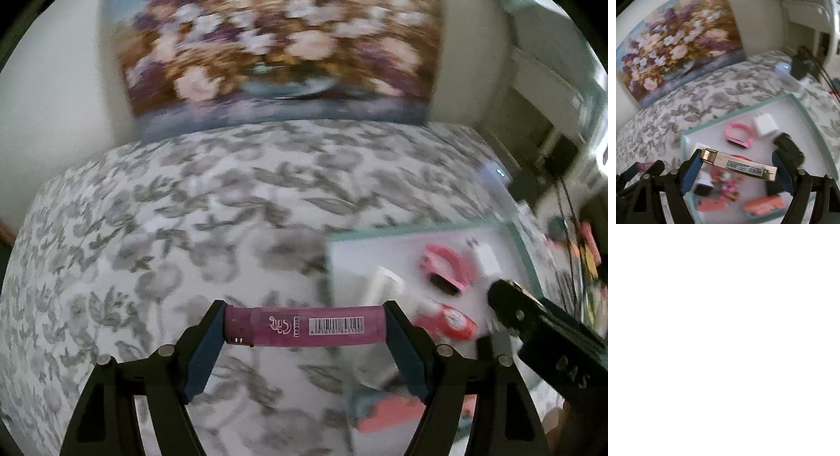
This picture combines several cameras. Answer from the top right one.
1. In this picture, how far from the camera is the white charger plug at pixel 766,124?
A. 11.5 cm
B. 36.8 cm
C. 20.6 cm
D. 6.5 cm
C
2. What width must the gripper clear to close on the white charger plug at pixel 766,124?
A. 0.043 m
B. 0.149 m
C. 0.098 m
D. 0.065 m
A
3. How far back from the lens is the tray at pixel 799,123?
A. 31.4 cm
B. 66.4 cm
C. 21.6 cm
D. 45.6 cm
C
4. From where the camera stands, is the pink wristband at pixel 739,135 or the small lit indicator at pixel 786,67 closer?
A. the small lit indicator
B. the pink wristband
B
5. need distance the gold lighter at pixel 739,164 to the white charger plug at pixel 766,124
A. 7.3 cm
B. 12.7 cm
B
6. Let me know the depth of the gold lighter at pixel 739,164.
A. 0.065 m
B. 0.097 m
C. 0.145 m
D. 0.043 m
B
